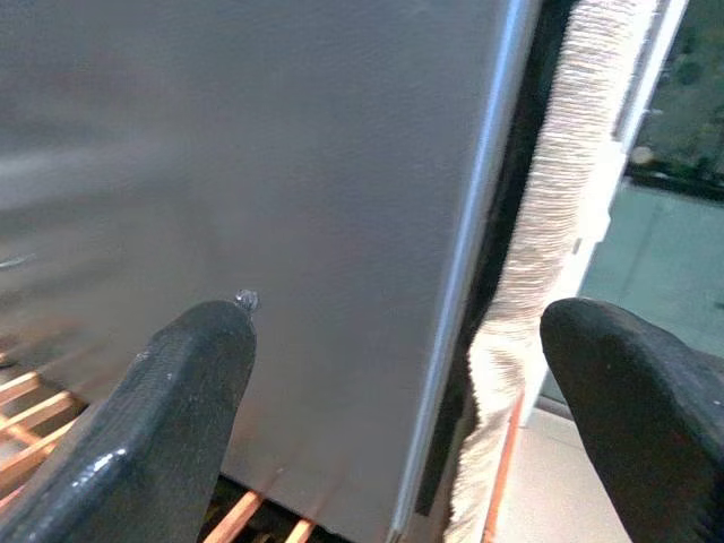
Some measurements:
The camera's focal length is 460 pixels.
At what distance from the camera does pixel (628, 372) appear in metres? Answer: 0.072 m
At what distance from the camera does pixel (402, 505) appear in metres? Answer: 0.205 m
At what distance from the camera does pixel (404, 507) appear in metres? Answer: 0.205 m
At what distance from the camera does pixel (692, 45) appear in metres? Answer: 1.027 m
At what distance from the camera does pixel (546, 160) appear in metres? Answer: 0.138 m
